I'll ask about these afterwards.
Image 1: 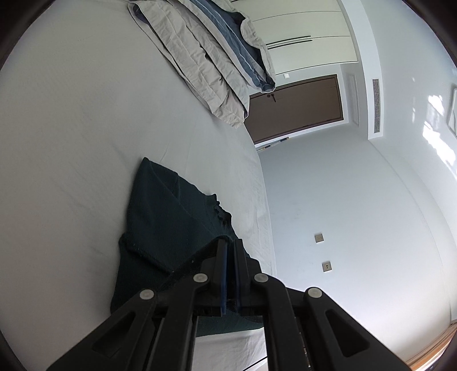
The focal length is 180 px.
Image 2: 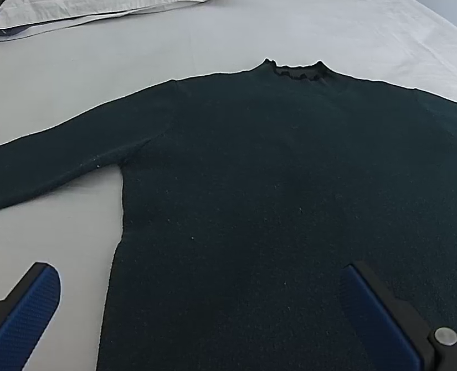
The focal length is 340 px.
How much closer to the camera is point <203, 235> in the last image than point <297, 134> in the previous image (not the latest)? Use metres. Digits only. 2.70
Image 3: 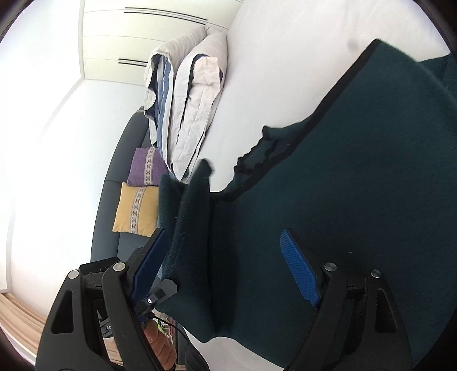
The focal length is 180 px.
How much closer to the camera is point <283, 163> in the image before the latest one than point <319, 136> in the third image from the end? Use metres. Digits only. 2.36
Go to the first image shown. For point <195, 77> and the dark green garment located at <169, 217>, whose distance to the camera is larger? point <195, 77>
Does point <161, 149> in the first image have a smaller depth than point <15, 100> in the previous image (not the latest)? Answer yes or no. Yes.
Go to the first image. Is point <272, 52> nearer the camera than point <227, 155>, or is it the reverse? point <227, 155>
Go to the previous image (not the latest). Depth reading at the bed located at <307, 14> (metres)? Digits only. 0.78
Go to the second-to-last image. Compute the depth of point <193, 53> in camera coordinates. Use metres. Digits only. 0.59
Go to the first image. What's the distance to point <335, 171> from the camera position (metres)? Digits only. 2.09
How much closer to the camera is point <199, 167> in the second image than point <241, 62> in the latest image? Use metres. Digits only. 0.09
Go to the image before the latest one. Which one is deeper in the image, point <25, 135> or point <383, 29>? point <383, 29>
